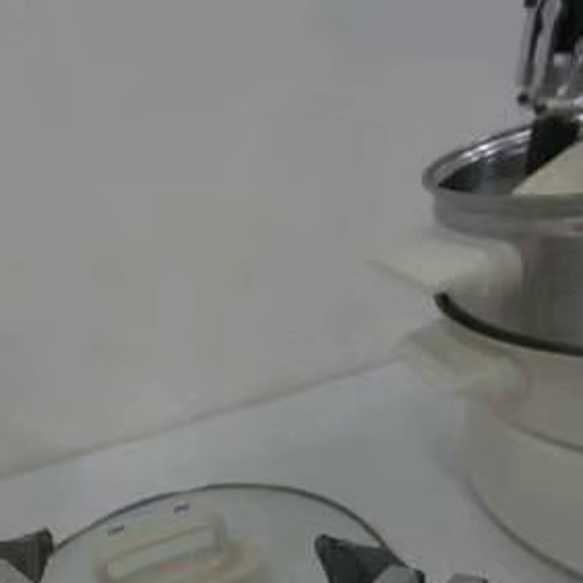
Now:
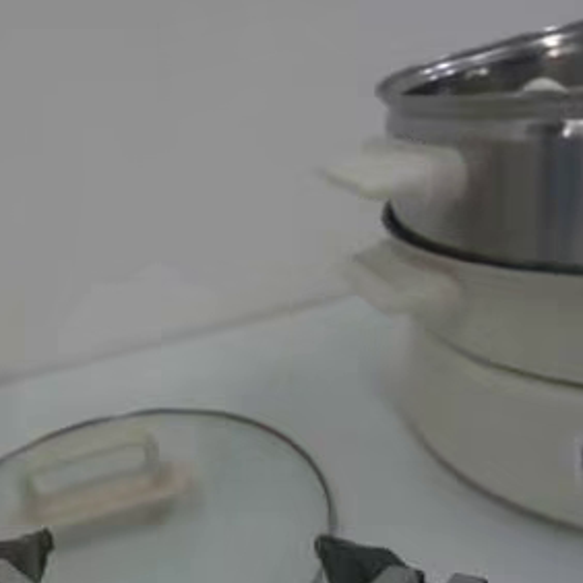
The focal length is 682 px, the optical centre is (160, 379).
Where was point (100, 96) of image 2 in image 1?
[149, 186]
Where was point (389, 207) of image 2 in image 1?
[444, 294]
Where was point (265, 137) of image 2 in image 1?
[308, 214]
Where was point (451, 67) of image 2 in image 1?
[492, 147]
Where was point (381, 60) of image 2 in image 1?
[417, 136]
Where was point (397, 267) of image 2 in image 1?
[455, 349]
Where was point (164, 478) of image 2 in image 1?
[234, 559]
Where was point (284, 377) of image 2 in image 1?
[341, 447]
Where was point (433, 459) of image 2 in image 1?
[501, 532]
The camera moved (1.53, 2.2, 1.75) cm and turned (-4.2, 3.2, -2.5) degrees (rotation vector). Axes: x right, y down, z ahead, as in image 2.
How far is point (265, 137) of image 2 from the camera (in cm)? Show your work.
In image 1: (308, 214)
Lens distortion: small
Without the rotation = (308, 214) rotated by (4.2, -3.2, 2.5) degrees = (279, 168)
Shift in y = 168 − 137 = 31 px
Pixels from centre = 168 − 379 = -211 px
Depth = (focal length × move down − pixels from centre × move ahead) ÷ shift = (682 × 2.2 − (-211) × 1.75) ÷ 31 = (1500.4 − (-369.25)) ÷ 31 = 1869.65 ÷ 31 = 60.3 cm
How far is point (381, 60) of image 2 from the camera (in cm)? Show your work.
In image 1: (417, 136)
Lens distortion: small
Without the rotation = (417, 136) rotated by (4.2, -3.2, 2.5) degrees = (392, 94)
Shift in y = 94 − 60 = 34 px
Pixels from centre = 94 − 379 = -285 px
Depth = (focal length × move down − pixels from centre × move ahead) ÷ shift = (682 × 2.2 − (-285) × 1.75) ÷ 34 = (1500.4 − (-498.75)) ÷ 34 = 1999.15 ÷ 34 = 58.8 cm
